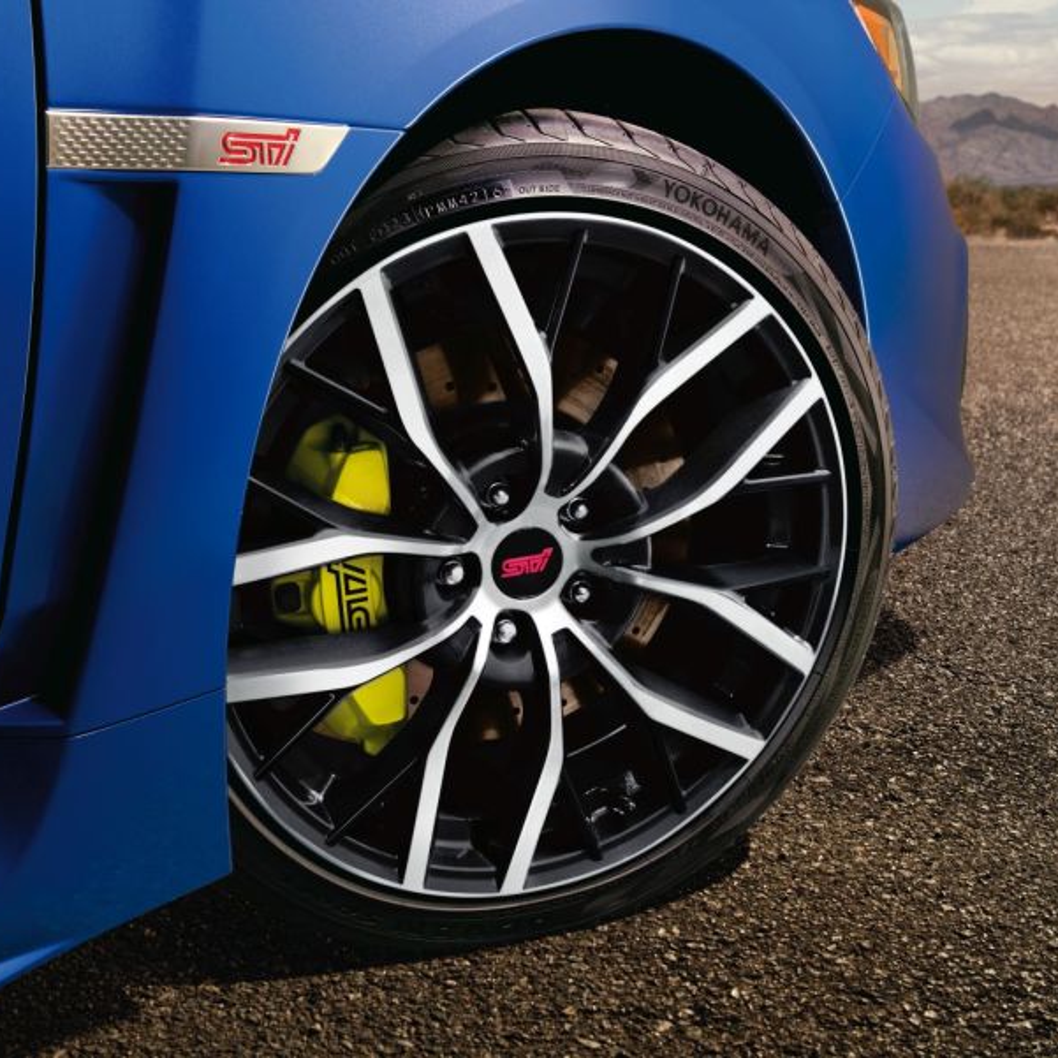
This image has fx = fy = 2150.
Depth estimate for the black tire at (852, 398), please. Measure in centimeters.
176.2 cm
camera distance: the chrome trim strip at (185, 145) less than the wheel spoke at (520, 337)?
yes
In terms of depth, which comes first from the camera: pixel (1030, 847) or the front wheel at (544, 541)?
the front wheel at (544, 541)
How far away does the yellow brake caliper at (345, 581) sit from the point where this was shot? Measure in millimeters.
1660 mm
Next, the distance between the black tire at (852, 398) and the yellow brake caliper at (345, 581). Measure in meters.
0.445 m
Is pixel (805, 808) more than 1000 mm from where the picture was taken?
yes
